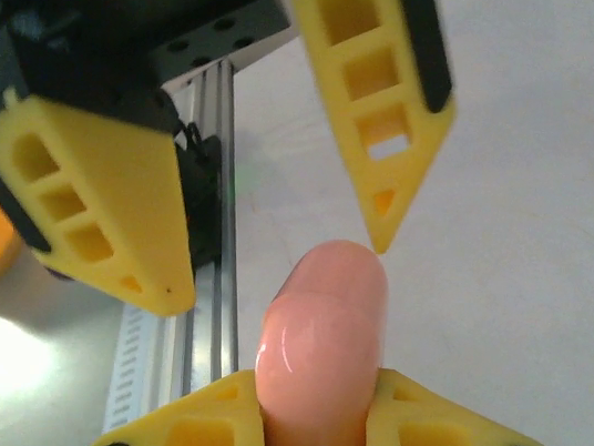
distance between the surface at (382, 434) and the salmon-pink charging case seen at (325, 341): 1.7 cm
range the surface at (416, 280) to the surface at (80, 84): 23.9 cm
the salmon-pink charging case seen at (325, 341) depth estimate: 6.9 cm
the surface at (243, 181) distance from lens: 46.8 cm
